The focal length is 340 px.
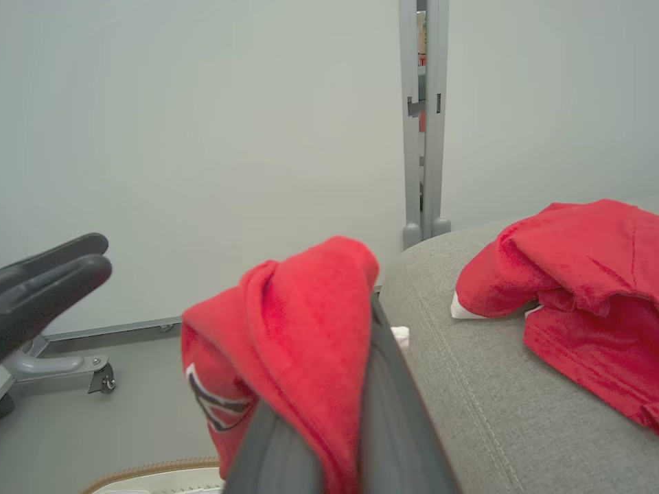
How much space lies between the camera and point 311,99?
0.625m

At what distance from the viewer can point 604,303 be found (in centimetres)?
22.9

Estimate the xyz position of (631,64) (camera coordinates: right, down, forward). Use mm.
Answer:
(588, -355, 627)

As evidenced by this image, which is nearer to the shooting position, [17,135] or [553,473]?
[553,473]

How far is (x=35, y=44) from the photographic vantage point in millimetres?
537

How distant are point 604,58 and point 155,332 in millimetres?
1201

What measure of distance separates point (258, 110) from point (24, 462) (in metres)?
0.824

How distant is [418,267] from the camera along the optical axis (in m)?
0.441

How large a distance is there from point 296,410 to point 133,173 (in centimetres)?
73.3

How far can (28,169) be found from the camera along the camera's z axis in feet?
2.101

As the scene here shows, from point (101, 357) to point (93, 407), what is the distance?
4.17 inches

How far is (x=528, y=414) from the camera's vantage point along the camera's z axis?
245 millimetres

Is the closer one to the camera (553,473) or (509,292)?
(553,473)

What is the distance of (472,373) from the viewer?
292 millimetres

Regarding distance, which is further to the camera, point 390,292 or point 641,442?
point 390,292

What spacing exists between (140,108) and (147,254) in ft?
1.022

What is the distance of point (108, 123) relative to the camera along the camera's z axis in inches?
24.09

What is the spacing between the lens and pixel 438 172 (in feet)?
2.343

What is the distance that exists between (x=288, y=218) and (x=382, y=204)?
20.6cm

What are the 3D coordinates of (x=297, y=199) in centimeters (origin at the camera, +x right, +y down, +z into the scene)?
(-6.8, -10.1, 71.5)

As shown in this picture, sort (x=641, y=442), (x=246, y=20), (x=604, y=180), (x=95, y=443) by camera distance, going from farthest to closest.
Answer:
(x=604, y=180) > (x=95, y=443) > (x=246, y=20) > (x=641, y=442)

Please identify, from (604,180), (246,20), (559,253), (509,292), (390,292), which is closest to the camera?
(559,253)

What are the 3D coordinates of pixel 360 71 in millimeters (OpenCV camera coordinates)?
(57, -320, 610)
